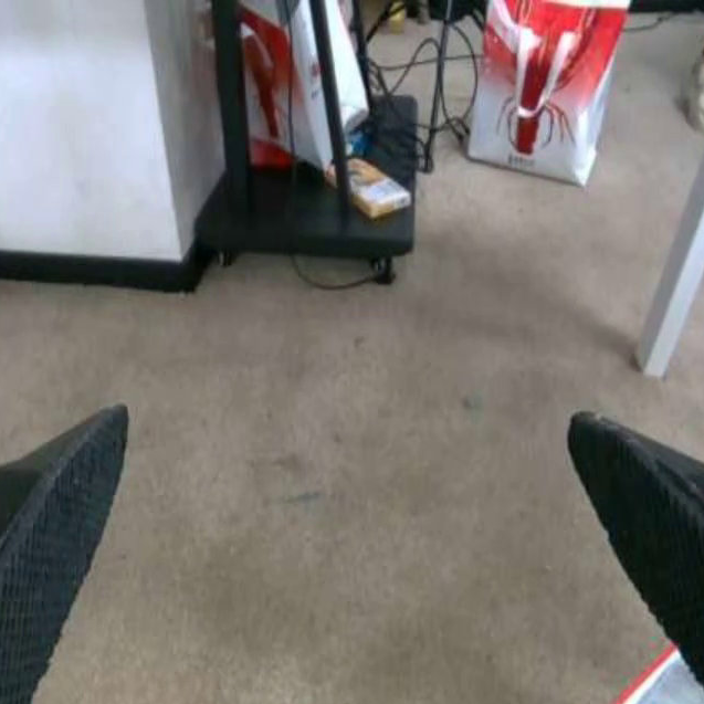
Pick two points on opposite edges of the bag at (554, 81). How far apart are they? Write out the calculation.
True size ~ 27.6 cm
Edge pixels: (481, 65), (607, 93)
Size in the image = sqrt((607 - 481)**2 + (93 - 65)**2) = 129 px
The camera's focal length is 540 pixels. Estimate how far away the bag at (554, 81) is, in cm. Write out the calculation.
Distance from the camera = focal length * true size / size in the image = 540 * 27.6 / 129 = 115.5 cm
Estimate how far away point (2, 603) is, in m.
0.072
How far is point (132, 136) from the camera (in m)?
0.882
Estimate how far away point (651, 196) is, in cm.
120.8
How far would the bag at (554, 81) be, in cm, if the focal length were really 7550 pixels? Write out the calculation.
Distance from the camera = focal length * true size / size in the image = 7550 * 27.6 / 129 = 1615.3 cm
